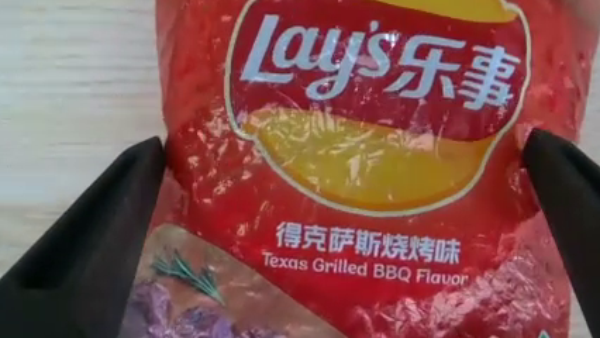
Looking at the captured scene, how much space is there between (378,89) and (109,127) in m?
0.120

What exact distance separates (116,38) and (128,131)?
0.039 meters

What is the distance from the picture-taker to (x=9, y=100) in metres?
0.193

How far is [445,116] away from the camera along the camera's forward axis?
0.129 meters

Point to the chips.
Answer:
(379, 169)

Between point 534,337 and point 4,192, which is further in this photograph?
point 4,192

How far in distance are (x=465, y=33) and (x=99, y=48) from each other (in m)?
0.145

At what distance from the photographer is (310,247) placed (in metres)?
0.123

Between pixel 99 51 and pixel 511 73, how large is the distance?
15.8 cm

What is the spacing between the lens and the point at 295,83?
0.128 metres

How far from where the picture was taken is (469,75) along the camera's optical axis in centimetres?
12.7

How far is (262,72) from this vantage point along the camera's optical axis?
0.126 m

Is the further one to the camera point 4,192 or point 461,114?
point 4,192

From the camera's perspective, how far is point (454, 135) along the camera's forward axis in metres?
0.128

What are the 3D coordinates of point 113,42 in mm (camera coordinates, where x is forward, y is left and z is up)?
(193, 76, 52)

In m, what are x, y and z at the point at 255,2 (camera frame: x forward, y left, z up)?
(0.126, 0.012, 0.045)

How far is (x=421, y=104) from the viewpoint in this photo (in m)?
0.128
